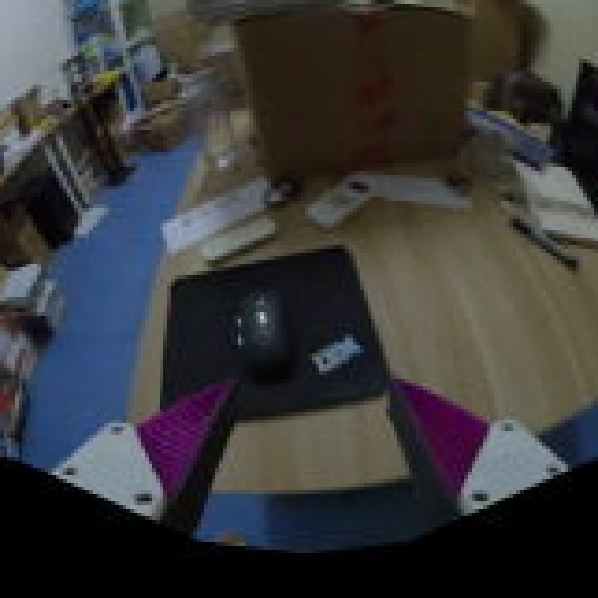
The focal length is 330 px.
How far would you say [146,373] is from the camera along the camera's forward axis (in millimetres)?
372

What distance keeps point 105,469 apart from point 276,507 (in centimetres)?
97.9

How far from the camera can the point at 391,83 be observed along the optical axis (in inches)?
16.89

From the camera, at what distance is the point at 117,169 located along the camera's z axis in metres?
2.096

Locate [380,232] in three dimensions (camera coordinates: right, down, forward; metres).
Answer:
(0.121, -0.097, 0.464)

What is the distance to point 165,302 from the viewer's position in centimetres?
43.8

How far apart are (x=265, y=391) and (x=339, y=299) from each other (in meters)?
0.145

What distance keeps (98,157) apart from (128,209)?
72.2 cm

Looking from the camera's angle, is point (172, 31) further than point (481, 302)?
Yes

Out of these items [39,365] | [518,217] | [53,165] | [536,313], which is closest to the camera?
[536,313]

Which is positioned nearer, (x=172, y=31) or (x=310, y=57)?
(x=310, y=57)

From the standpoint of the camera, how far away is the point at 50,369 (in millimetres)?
1191

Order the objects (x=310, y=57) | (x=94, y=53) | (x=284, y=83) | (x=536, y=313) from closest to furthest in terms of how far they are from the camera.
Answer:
1. (x=536, y=313)
2. (x=310, y=57)
3. (x=284, y=83)
4. (x=94, y=53)

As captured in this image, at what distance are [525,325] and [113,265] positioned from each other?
1.790 m

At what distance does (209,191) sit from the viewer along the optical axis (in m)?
0.592

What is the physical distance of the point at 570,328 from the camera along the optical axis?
0.317 meters

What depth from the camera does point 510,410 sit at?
283mm

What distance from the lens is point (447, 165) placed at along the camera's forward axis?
555mm

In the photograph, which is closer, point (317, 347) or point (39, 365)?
point (317, 347)

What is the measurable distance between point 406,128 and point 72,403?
4.984ft

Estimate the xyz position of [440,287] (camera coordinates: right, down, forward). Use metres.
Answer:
(0.181, -0.011, 0.392)

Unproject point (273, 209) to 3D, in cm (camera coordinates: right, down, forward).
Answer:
(-4.4, -14.7, 52.5)

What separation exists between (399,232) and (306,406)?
287 millimetres
